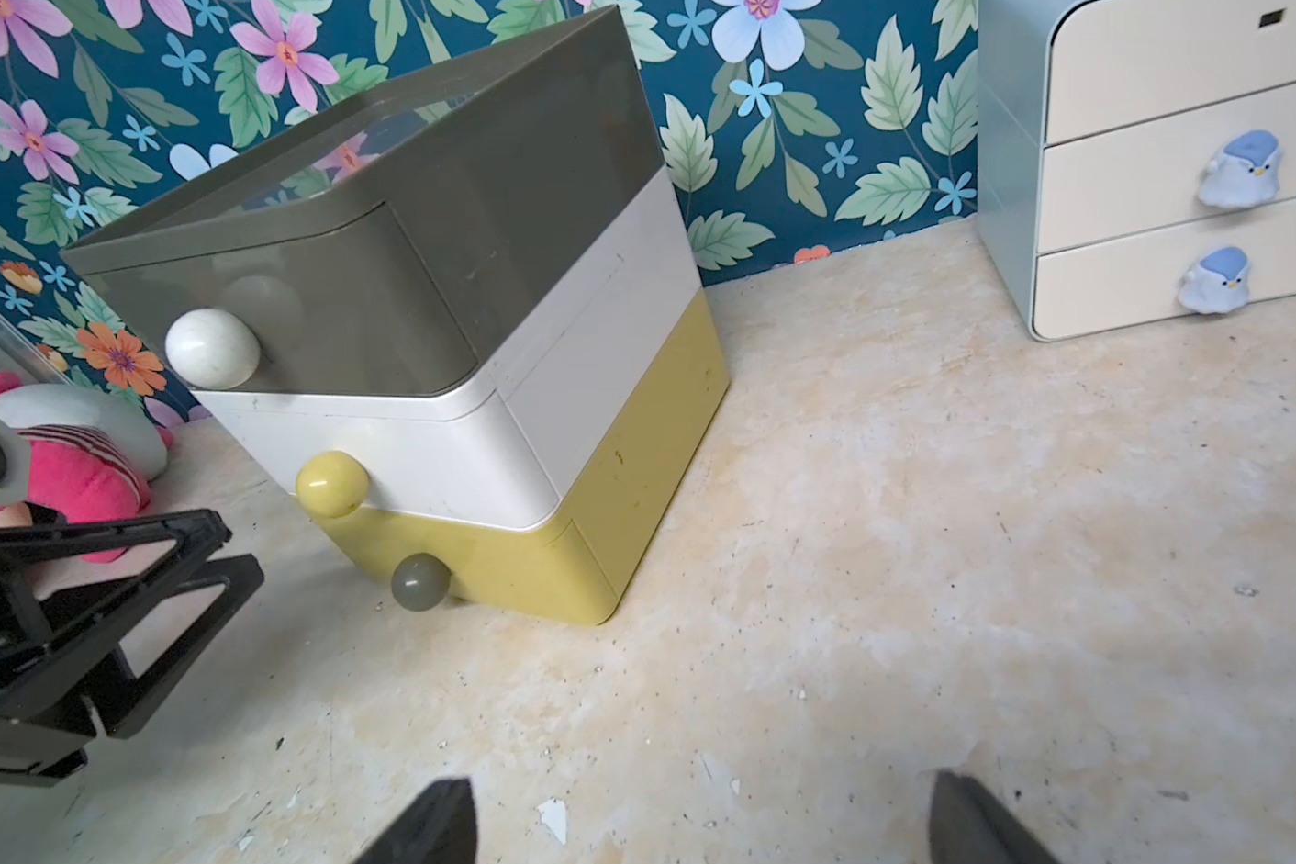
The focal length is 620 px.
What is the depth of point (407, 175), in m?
0.202
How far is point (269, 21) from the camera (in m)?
0.474
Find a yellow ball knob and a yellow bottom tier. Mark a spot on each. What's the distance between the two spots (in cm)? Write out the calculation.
Yellow ball knob: pixel (335, 479), depth ≈ 28.0 cm
Yellow bottom tier: pixel (555, 571), depth ≈ 28.9 cm
Difference across the image ≈ 10.7 cm
Depth difference = 28.9 - 28.0 = 0.9 cm
Straight-line distance = √(difference across the image² + depth difference²) = √(10.7² + 0.9²) = 10.7 cm
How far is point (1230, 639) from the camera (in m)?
0.228
